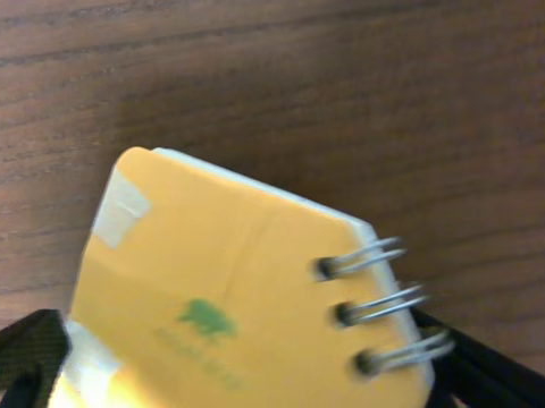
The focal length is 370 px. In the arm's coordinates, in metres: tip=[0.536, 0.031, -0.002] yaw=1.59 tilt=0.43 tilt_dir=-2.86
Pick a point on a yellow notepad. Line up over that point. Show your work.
Yellow notepad: pixel (204, 304)
Where the gripper would land: (221, 337)
Error right in the image ≈ -0.002 m
Error up in the image ≈ 0.013 m
Image right, in the arm's axes = (cos(yaw), sin(yaw)) = (cos(1.59), sin(1.59)) = (-0.019, 1.000)
Image up, in the arm's axes = (-sin(yaw), cos(yaw)) = (-1.000, -0.019)
Move = error right · image right + error up · image up = -0.002 · (-0.019, 1.000) + 0.013 · (-1.000, -0.019) = (-0.013, -0.002) m
Target = tip + move = (0.536, 0.031) + (-0.013, -0.002) = (0.523, 0.029) m
Distance to move = √((-0.013)² + (-0.002)²) = 0.013 m
Lined up to begin with (within 0.02 m)? 0.013 < 0.02, so yes
